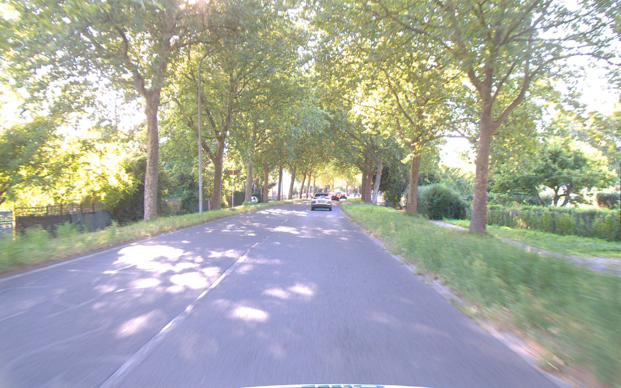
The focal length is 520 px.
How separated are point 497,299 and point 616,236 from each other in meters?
25.1

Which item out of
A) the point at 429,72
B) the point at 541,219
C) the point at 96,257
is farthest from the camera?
the point at 541,219

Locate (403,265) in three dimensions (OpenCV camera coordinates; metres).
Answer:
(1.86, 1.52, 11.07)

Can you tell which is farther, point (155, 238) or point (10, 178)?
point (10, 178)

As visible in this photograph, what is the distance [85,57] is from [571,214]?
27.9 metres

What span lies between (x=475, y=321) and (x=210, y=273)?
5.08 meters

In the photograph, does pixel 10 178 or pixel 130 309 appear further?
pixel 10 178

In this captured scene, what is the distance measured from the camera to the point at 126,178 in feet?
106

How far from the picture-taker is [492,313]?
640 centimetres

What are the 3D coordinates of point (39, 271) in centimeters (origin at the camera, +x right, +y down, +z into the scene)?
(-521, 144, 986)

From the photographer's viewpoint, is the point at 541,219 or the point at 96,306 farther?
the point at 541,219

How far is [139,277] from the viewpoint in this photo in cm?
916

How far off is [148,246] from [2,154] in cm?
1505

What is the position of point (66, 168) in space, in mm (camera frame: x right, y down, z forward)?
(-13248, -1113, 27783)

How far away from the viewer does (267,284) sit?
8.61 meters

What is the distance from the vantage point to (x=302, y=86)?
36849 millimetres

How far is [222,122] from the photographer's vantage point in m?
42.9

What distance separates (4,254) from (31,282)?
2.04m

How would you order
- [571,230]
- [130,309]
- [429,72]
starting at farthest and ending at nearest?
[571,230] > [429,72] > [130,309]

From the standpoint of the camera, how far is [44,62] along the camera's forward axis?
20152 millimetres

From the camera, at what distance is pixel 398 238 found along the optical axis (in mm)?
15155

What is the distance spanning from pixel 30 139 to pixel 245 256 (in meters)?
20.1

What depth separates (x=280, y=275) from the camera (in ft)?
31.0
